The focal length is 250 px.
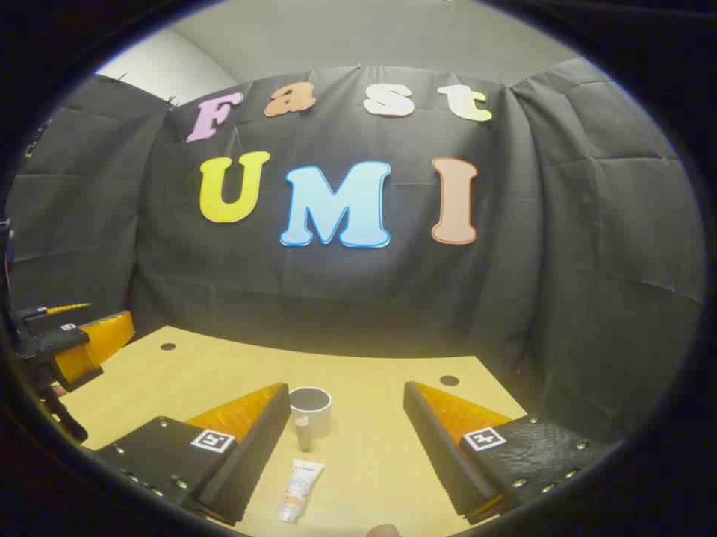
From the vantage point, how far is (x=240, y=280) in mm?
766

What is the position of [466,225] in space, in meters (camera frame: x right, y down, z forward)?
(0.337, -0.153, 0.688)

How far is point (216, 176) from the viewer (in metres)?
0.754

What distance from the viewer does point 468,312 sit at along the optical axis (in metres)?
0.708

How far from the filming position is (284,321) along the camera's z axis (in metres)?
0.760

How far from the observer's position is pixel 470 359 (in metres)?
0.618

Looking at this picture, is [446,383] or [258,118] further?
[258,118]

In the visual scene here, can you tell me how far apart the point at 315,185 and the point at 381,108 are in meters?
0.421

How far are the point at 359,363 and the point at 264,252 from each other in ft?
1.638

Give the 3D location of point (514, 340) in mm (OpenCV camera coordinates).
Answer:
(560, 285, 693)

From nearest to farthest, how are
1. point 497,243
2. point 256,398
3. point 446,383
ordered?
point 256,398
point 446,383
point 497,243

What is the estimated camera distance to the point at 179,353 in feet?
1.692

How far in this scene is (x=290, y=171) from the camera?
73.3cm

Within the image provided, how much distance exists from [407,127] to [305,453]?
1.012 m

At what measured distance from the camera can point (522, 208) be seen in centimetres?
64.3

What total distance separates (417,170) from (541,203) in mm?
460

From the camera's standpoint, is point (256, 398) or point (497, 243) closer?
point (256, 398)
